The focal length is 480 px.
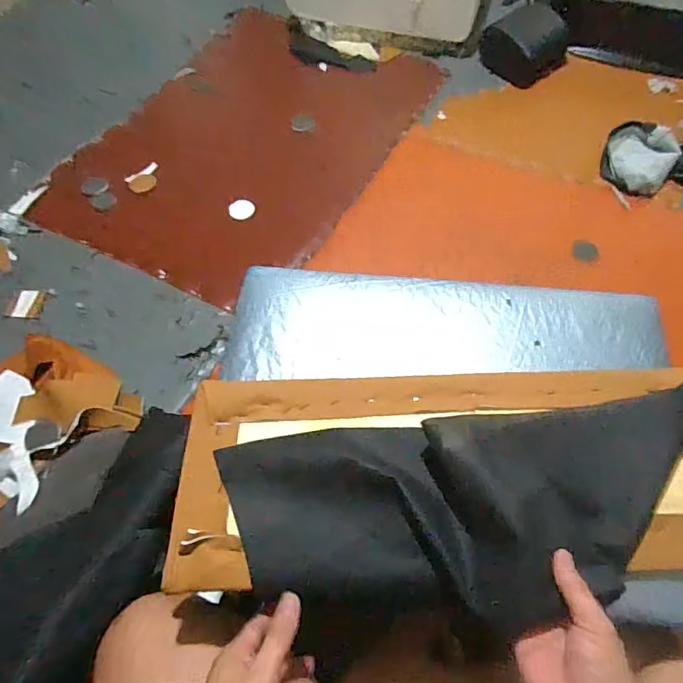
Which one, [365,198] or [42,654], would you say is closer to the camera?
[42,654]

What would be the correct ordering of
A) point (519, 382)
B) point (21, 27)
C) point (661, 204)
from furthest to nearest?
point (21, 27)
point (661, 204)
point (519, 382)

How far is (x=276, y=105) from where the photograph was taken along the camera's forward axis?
135.6 cm

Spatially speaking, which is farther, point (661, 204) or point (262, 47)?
point (262, 47)

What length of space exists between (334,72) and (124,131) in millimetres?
575

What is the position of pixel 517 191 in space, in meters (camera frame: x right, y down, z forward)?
(0.401, -0.334, 1.042)

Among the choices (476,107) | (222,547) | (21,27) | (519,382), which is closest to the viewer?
(222,547)

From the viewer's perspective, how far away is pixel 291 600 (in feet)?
1.394

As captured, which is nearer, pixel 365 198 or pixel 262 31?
pixel 365 198

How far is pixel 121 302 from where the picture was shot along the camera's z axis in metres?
1.031

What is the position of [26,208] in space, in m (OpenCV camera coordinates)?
(-0.698, -0.298, 1.193)

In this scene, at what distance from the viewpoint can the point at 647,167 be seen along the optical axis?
3.279ft

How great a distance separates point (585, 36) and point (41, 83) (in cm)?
163.5

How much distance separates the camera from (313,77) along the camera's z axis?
1.376 meters

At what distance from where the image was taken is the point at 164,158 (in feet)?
4.061

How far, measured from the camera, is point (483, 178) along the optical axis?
1070 mm

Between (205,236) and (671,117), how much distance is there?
1.212 meters

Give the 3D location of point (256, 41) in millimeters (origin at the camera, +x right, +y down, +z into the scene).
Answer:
(-225, -846, 1424)

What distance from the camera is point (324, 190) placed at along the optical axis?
4.302 ft

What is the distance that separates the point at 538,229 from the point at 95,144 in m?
1.043

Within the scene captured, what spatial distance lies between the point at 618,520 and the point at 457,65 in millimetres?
1297

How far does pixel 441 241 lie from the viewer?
1.038 meters

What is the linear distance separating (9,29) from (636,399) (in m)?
2.078
